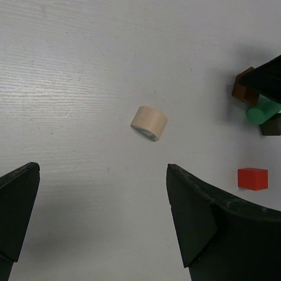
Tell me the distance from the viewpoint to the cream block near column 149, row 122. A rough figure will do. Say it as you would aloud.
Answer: eleven inches
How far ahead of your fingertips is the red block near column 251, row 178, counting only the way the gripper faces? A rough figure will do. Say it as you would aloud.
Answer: four inches
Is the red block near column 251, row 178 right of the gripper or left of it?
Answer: right
